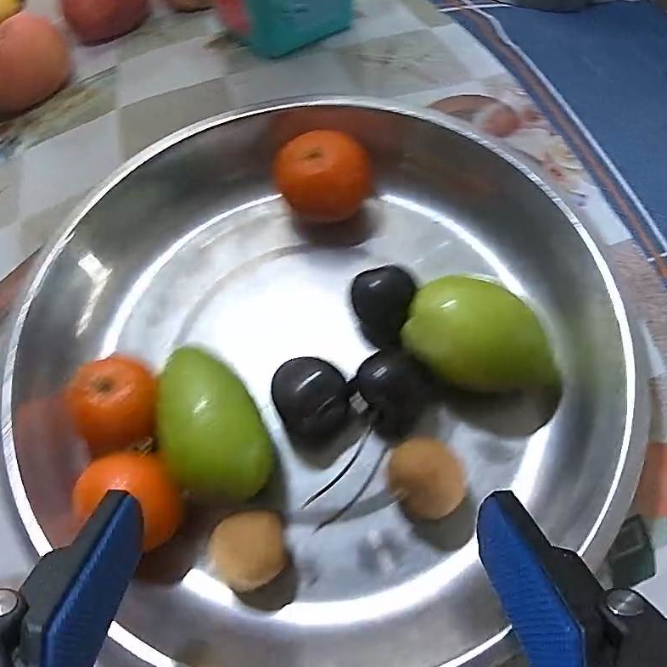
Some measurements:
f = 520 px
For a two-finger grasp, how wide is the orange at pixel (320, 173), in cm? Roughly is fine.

4 centimetres.

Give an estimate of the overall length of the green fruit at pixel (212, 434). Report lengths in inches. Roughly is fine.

2 inches.

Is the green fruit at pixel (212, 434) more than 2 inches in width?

No.

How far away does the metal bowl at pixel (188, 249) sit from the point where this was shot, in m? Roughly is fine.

0.22 metres.

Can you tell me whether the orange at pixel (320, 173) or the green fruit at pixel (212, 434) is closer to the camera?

The green fruit.

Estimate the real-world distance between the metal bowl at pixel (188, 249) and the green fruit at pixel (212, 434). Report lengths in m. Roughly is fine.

0.10 metres.

